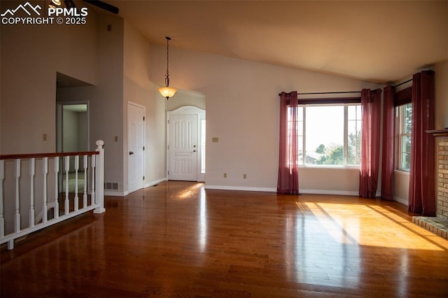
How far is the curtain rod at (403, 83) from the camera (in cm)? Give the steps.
Opposite edges: (393, 87), (412, 79)
Physical size: about 39.7 cm
Size in the image = sqrt((412 - 393)^2 + (87 - 79)^2) = 21 px
Focal length: about 230 px
Distance from the camera = focal length * physical size / size in the image = 230 * 39.7 / 21 = 434.8 cm
